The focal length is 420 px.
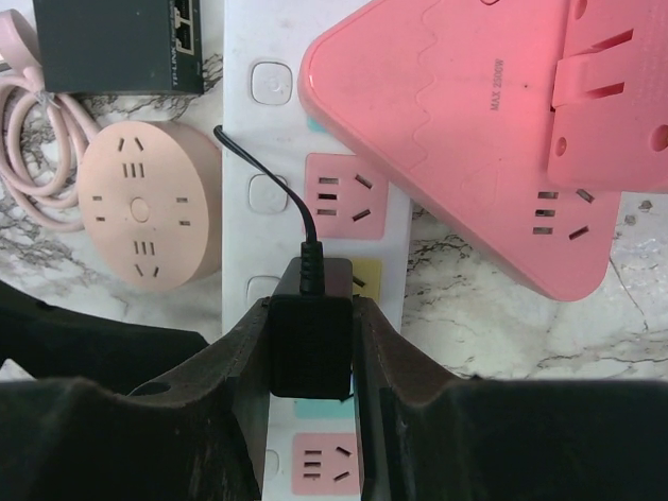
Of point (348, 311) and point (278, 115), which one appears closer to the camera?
point (348, 311)

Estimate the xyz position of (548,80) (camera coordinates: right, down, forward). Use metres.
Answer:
(0.069, -0.055, 0.132)

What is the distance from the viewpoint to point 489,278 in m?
0.20

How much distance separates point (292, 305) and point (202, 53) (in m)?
0.18

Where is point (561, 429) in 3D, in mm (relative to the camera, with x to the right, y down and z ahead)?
(17, 14, 31)

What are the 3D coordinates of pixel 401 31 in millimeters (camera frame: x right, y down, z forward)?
(21, -67, 126)

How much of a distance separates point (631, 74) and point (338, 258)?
4.25 inches

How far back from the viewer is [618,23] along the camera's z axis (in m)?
0.10

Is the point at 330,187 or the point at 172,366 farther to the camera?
the point at 172,366

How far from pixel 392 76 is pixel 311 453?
166 mm

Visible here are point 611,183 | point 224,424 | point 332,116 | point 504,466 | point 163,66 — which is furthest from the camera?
point 163,66

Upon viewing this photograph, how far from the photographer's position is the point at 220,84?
0.767 ft

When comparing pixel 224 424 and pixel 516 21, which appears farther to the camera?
pixel 516 21

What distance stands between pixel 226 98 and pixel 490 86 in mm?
93

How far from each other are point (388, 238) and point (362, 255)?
0.01m

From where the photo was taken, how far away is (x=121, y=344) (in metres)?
0.21

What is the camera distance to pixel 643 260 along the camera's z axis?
17.5cm

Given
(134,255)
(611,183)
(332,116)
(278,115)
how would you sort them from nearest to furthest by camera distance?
(611,183), (332,116), (278,115), (134,255)

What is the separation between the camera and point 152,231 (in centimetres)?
24.0

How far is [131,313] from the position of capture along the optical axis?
1.004ft

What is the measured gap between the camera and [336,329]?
12.5cm

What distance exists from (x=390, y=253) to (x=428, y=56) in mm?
76

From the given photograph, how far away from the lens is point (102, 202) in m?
0.25
